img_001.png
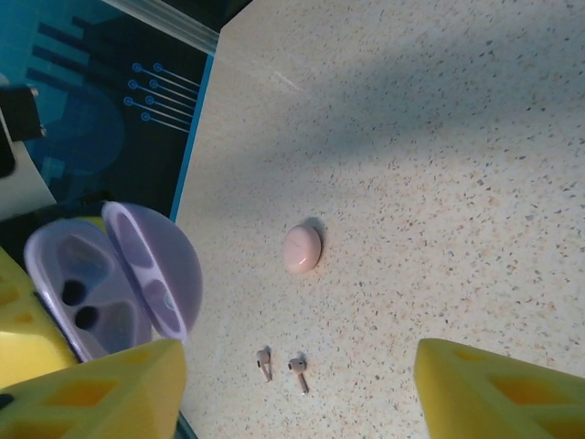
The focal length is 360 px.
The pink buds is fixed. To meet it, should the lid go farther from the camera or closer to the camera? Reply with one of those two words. farther
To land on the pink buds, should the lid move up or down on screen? down
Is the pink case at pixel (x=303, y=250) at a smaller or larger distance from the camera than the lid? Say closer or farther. farther
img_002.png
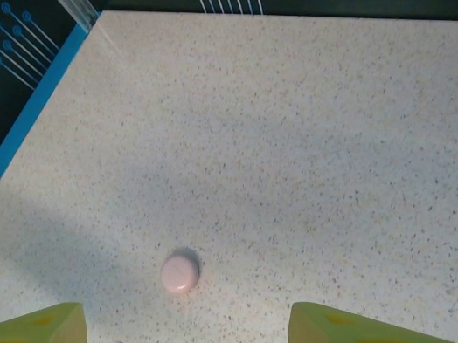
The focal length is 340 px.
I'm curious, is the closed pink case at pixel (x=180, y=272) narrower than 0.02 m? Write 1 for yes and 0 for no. 0
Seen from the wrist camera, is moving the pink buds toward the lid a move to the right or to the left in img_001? left
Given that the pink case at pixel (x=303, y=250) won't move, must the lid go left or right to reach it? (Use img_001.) right
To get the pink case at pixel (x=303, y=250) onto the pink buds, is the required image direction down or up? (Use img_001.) down
